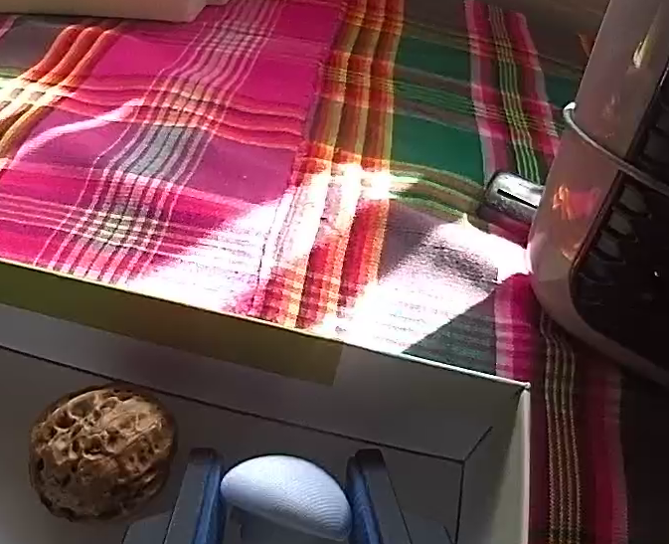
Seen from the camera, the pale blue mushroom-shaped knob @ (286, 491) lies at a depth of 0.103 m.
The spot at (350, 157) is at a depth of 0.217 m.
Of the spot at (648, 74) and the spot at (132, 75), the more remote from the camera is the spot at (132, 75).
